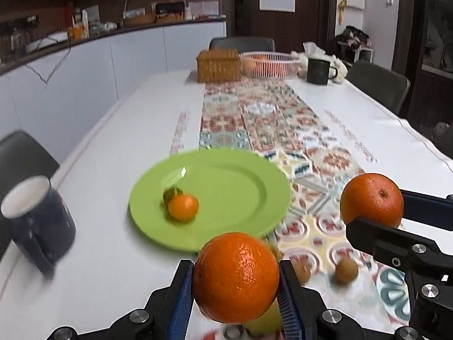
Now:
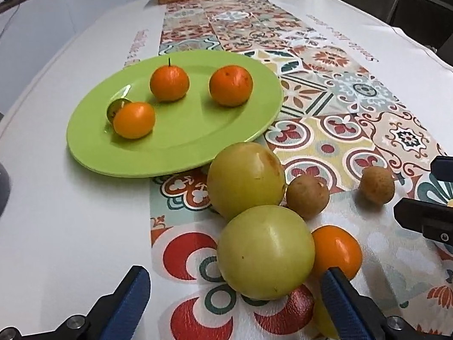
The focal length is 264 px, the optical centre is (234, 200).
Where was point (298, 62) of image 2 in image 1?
[309, 165]
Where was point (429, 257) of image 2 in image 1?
[380, 320]
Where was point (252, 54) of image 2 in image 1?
[273, 154]
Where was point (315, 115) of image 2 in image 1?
[313, 215]
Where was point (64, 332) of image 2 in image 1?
on the gripper
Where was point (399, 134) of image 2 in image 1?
hidden
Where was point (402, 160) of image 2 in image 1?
hidden
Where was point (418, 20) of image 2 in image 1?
[434, 97]
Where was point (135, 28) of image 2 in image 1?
[178, 108]
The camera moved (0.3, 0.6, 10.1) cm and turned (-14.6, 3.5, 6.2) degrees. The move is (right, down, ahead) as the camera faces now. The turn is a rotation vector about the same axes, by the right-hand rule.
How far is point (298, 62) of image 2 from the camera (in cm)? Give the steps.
In image 1: (309, 165)
Lens distortion: too large to triangulate
Depth by eye ~ 31.7 cm
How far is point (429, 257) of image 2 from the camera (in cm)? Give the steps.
In image 1: (380, 320)
Lens distortion: too large to triangulate
Depth by eye ~ 15.0 cm
